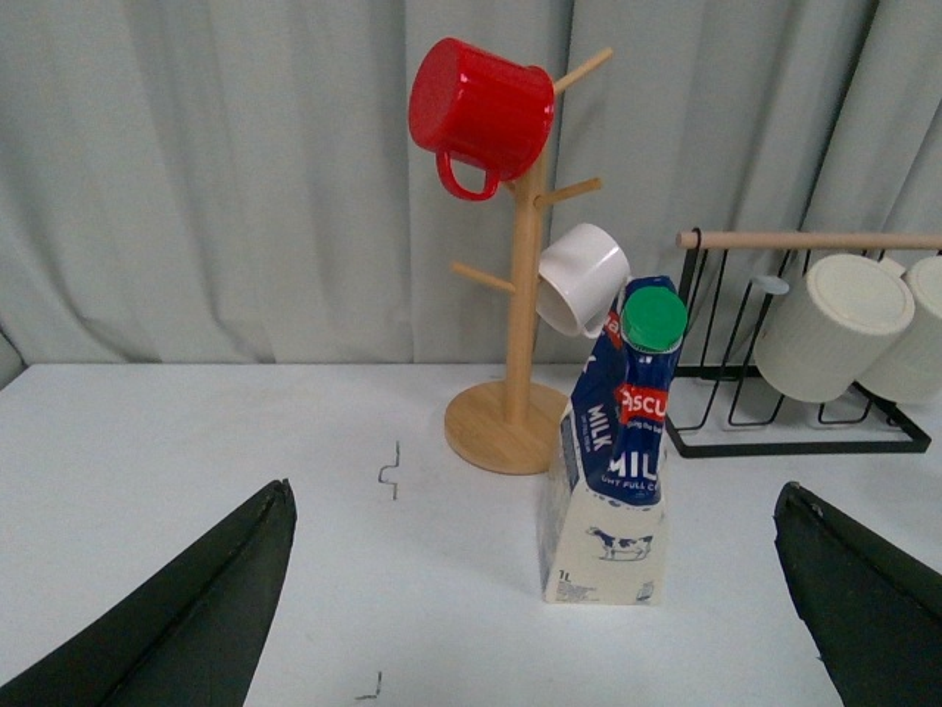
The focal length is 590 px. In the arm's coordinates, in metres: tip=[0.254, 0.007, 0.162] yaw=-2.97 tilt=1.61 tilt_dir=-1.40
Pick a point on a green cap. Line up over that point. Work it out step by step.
Green cap: at (655, 312)
Where the gripper would land: below the picture
Gap right in the picture ≈ 0.081 m
Gap up in the picture ≈ 0.176 m
Picture right, in the arm's axes = (cos(yaw), sin(yaw)) = (cos(-2.97), sin(-2.97)) = (-0.985, -0.171)
Picture up, in the arm's axes = (-sin(yaw), cos(yaw)) = (0.171, -0.985)
Move = gap right × picture right + gap up × picture up = 0.081 × (-0.985, -0.171) + 0.176 × (0.171, -0.985) = (-0.050, -0.187) m
Goal = tip + move = (0.254, 0.007) + (-0.050, -0.187) = (0.204, -0.180) m
Distance to move = √((-0.050)² + (-0.187)²) = 0.194 m
Lined up to begin with (within 0.02 m)? 0.194 ≥ 0.02, so no
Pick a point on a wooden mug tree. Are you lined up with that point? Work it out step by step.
Wooden mug tree: at (502, 423)
Where the gripper would land: below the picture
Gap right in the picture ≈ 0.030 m
Gap up in the picture ≈ 0.353 m
Picture right, in the arm's axes = (cos(yaw), sin(yaw)) = (cos(-2.97), sin(-2.97)) = (-0.985, -0.171)
Picture up, in the arm's axes = (-sin(yaw), cos(yaw)) = (0.171, -0.985)
Move = gap right × picture right + gap up × picture up = 0.030 × (-0.985, -0.171) + 0.353 × (0.171, -0.985) = (0.031, -0.353) m
Goal = tip + move = (0.254, 0.007) + (0.031, -0.353) = (0.285, -0.346) m
Distance to move = √(0.031² + (-0.353)²) = 0.354 m
Lined up (within 0.02 m)? 0.354 ≥ 0.02, so no
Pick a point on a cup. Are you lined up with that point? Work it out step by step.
Cup: at (482, 109)
Where the gripper would land: below the picture
Gap right in the picture ≈ -0.002 m
Gap up in the picture ≈ 0.290 m
Picture right, in the arm's axes = (cos(yaw), sin(yaw)) = (cos(-2.97), sin(-2.97)) = (-0.985, -0.171)
Picture up, in the arm's axes = (-sin(yaw), cos(yaw)) = (0.171, -0.985)
Move = gap right × picture right + gap up × picture up = -0.002 × (-0.985, -0.171) + 0.290 × (0.171, -0.985) = (0.052, -0.285) m
Goal = tip + move = (0.254, 0.007) + (0.052, -0.285) = (0.306, -0.278) m
Distance to move = √(0.052² + (-0.285)²) = 0.290 m
Lined up (within 0.02 m)? 0.290 ≥ 0.02, so no
